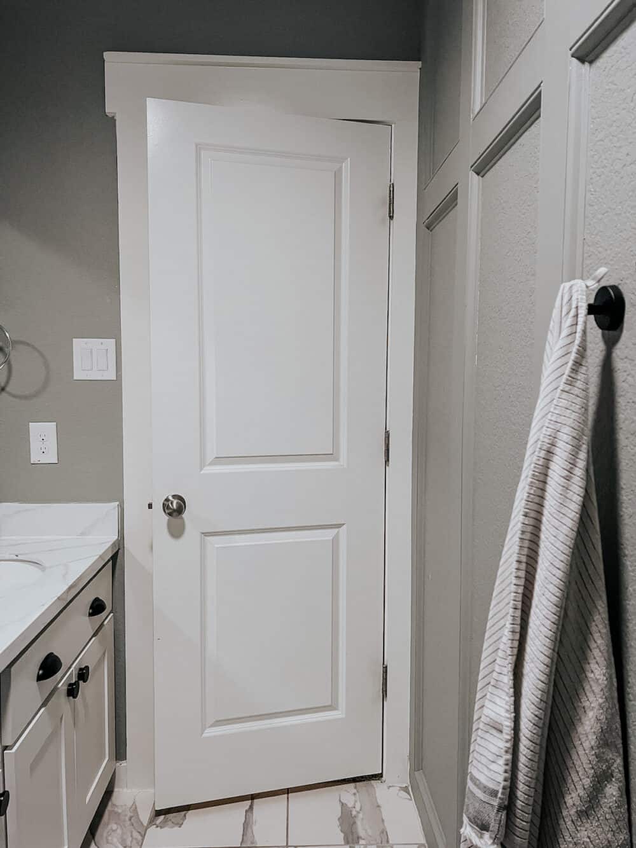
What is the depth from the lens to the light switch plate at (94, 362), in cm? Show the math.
Opposite edges: (72, 359), (116, 359)
True size parallel to the image plane: about 12.5 cm
Apparent size = 116 - 72 = 44 px
Focal length: about 610 px
Depth = focal length * true size / apparent size = 610 * 12.5 / 44 = 173.3 cm
